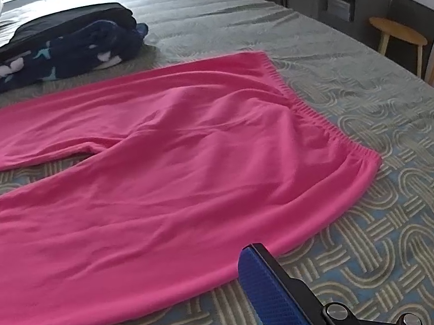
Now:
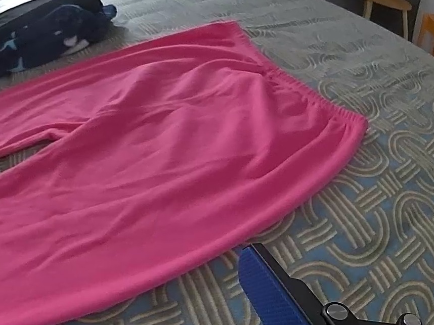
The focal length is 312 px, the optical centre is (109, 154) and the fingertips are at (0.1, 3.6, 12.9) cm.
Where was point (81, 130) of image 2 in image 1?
[120, 146]
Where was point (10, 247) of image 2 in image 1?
[44, 254]
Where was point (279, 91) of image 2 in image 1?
[303, 124]
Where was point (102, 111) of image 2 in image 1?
[140, 131]
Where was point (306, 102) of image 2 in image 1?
[327, 136]
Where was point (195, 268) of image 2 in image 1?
[227, 282]
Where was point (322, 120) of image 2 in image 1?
[342, 154]
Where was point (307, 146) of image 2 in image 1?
[327, 178]
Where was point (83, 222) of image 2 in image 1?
[121, 235]
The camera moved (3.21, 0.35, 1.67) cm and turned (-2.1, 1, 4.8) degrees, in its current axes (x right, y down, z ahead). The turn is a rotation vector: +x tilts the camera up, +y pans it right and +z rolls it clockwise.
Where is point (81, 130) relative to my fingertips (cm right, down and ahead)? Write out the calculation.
Same point in image 1: (120, 146)
Lens distortion: small
Without the rotation = (120, 146) rotated by (2.1, -1, -4.8) degrees = (113, 134)
Parallax in x = 113 - 81 = 32 px
Pixels from centre = 113 - 109 = 4 px
Depth = (focal length · move right - pixels from centre · move ahead) / parallax = (312 · 3.21 - 4 · 1.67) / 32 = (1001.52 - 6.68) / 32 = 994.84 / 32 = 31.1 cm
Right of the camera = (x - centre x) · depth / focal length = (81 - 109) · 31.1 / 312 = -2.8 cm
Down from the camera = (y - centre y) · depth / focal length = (130 - 154) · 31.1 / 312 = -2.4 cm
Offset = (right, down, depth) - fingertips = (-2.8, -2.4, 31.1) - (0.1, 3.6, 12.9) = (-2.9, -6.0, 18.2) cm
Between the fingers? no
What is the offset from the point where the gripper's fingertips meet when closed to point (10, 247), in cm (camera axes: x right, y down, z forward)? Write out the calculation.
Same point in image 1: (44, 254)
Lens distortion: too large to triangulate
Estimated depth ≈ 24.2 cm
Right of the camera ≈ -8.3 cm
Down from the camera ≈ 7.7 cm
Offset = (right, down, depth) - fingertips = (-8.3, 7.7, 24.2) - (0.1, 3.6, 12.9) = (-8.4, 4.1, 11.3) cm
Between the fingers? no
